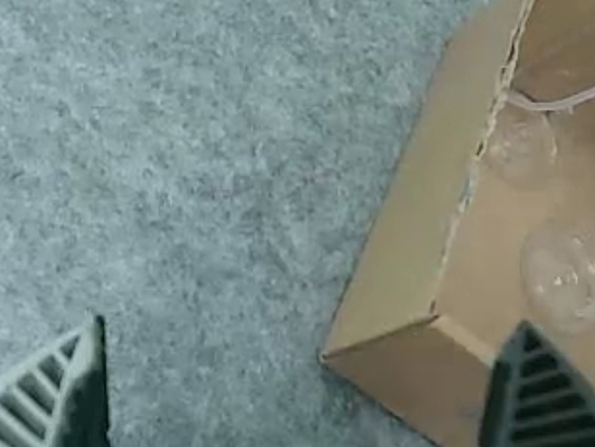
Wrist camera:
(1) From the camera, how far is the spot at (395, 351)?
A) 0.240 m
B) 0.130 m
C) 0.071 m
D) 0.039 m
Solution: A) 0.240 m
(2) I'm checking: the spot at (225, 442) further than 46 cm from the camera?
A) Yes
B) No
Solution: B) No
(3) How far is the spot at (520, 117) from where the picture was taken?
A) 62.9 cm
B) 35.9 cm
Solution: B) 35.9 cm
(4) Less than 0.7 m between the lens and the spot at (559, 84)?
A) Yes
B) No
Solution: A) Yes
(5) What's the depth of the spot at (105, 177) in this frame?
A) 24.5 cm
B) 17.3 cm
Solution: A) 24.5 cm
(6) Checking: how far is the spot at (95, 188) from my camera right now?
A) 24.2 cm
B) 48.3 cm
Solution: A) 24.2 cm
